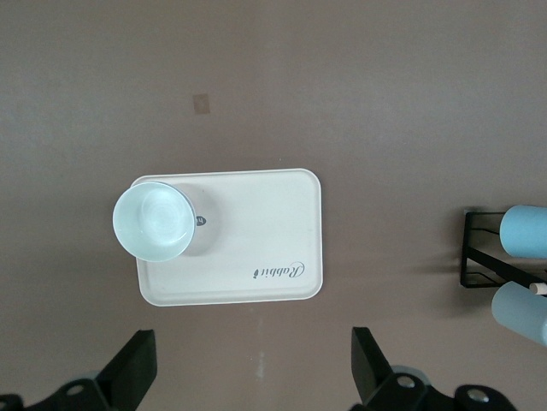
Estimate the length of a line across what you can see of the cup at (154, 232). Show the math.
Actual size ~ 11.9 cm
Edge pixels: (154, 181), (154, 261)
Size in the image = 261 - 181 = 80 px
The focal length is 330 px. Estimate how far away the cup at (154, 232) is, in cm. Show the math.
Depth = focal length * actual size / size in the image = 330 * 11.9 / 80 = 49.1 cm
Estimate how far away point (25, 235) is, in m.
0.541
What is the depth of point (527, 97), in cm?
52.2
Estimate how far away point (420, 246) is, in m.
0.561
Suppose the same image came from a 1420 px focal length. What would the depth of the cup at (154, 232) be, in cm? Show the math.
Depth = focal length * actual size / size in the image = 1420 * 11.9 / 80 = 211.2 cm
